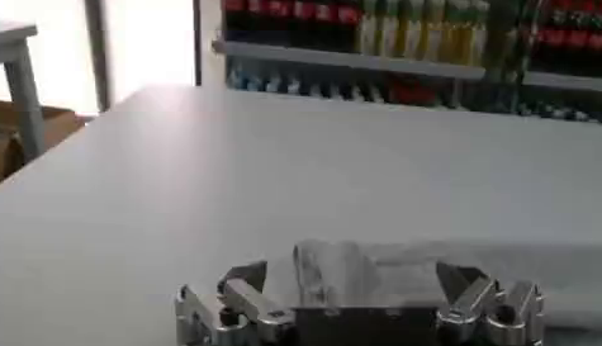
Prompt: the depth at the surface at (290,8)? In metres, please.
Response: about 1.290 metres

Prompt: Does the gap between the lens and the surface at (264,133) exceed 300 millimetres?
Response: yes

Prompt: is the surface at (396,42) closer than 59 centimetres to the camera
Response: no

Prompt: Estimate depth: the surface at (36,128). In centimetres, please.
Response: about 107.0 centimetres

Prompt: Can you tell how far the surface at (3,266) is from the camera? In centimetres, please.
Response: about 26.4 centimetres

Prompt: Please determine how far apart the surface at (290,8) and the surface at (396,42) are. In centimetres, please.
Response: about 35.0 centimetres

